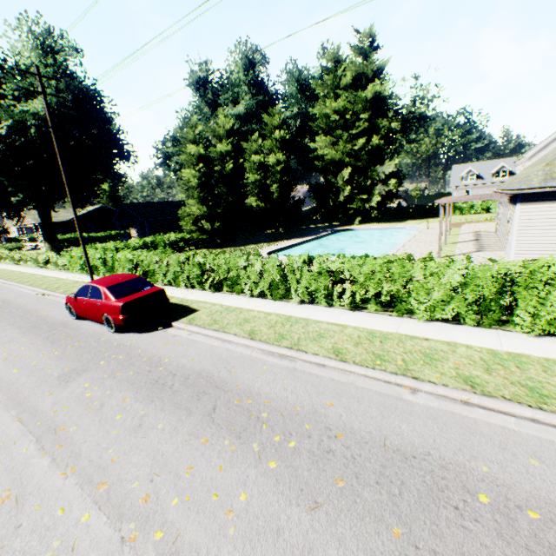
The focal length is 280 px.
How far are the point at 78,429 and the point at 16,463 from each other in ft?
2.85

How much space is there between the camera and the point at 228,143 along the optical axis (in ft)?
96.1

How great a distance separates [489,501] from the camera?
336 cm

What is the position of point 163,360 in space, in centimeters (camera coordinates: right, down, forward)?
(-303, 218, 737)

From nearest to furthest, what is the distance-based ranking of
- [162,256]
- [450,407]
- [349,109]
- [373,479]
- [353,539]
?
[353,539] → [373,479] → [450,407] → [162,256] → [349,109]

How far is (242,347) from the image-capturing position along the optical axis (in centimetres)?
771

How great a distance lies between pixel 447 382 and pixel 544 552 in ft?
8.77

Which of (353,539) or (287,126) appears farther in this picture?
(287,126)

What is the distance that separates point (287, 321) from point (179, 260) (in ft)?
24.2

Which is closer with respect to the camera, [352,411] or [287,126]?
[352,411]

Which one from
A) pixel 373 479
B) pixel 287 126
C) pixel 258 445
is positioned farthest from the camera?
pixel 287 126

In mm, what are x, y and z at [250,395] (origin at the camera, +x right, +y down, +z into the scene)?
(-556, 2393, 5652)

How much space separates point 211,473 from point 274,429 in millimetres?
1169

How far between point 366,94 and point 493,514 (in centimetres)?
4346

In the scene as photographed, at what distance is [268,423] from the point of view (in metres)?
4.88

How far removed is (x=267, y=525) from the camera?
3.32m

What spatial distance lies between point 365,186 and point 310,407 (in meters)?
38.7

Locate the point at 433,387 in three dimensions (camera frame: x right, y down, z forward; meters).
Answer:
(2.94, 2.07, 5.24)

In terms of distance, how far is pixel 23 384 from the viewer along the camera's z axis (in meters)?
6.80

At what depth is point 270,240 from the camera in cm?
3197

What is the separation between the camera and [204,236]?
2758 cm

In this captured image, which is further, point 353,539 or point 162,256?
point 162,256

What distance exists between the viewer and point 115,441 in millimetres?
4773
